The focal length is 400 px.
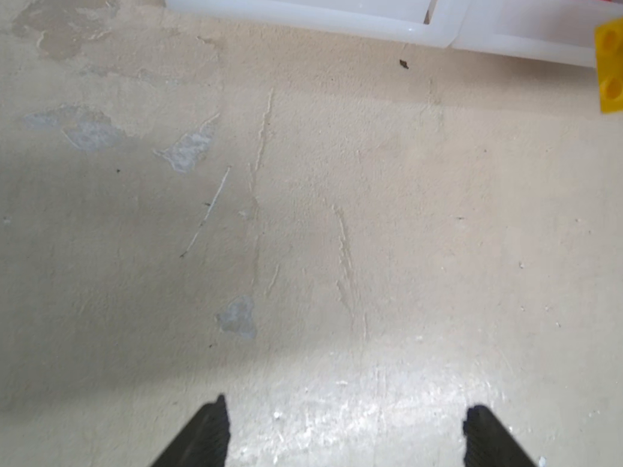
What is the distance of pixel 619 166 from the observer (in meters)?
0.215

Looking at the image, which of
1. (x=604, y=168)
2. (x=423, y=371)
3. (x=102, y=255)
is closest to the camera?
(x=102, y=255)

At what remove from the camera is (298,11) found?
14.7 cm

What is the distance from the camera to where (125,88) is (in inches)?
6.74

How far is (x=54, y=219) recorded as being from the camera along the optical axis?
0.165 metres

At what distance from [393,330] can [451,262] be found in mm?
43

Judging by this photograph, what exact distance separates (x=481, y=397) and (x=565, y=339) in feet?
0.186

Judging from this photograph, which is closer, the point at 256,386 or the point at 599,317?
the point at 256,386

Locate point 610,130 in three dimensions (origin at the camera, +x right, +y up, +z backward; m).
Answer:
(0.176, 0.057, -0.216)

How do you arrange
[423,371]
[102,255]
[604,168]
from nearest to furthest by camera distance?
1. [102,255]
2. [423,371]
3. [604,168]

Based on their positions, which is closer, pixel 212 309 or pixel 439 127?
pixel 212 309

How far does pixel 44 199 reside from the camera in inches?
6.49

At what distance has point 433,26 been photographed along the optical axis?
0.155m

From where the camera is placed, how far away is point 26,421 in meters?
0.161

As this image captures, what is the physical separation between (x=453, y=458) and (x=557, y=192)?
0.139 metres

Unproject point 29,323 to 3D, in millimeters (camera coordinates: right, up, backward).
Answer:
(-102, -30, -163)

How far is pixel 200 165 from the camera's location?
0.574 feet

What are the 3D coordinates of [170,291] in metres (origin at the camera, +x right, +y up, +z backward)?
(-0.055, -0.021, -0.171)

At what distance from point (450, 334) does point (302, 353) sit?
0.235 feet

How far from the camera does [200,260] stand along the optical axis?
0.174 meters

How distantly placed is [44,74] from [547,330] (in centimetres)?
25.4

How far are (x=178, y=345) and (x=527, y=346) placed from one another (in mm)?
166
